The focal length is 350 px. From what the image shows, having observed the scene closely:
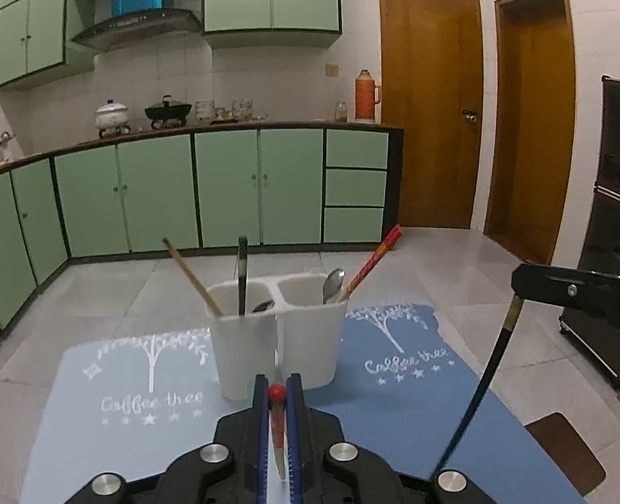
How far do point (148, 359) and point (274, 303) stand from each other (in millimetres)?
217

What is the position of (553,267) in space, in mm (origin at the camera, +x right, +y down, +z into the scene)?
(126, 4, 149)

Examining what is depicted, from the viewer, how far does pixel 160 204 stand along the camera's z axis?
192.0 cm

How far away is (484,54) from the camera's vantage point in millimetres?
2258

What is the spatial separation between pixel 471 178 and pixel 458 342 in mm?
1821

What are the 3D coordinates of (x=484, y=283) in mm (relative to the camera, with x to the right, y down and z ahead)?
(1014, 156, 1843)

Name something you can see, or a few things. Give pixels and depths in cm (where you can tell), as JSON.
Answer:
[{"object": "light blue mat", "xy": [115, 419], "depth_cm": 32.4}, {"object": "white two-compartment holder", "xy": [276, 339], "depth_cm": 36.5}, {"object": "red-topped wooden chopstick", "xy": [276, 423]}]

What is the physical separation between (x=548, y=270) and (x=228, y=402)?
35.2cm

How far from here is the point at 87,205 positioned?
1842 mm

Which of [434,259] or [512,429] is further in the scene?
[434,259]

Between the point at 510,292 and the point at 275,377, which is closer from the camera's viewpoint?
the point at 275,377

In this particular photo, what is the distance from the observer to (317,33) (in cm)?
177.3

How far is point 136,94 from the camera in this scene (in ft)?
6.91

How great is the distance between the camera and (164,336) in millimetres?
476

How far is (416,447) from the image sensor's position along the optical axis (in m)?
0.32

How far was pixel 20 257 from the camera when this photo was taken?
1.37m

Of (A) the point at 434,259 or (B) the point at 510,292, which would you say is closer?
(B) the point at 510,292

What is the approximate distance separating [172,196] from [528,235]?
2486mm
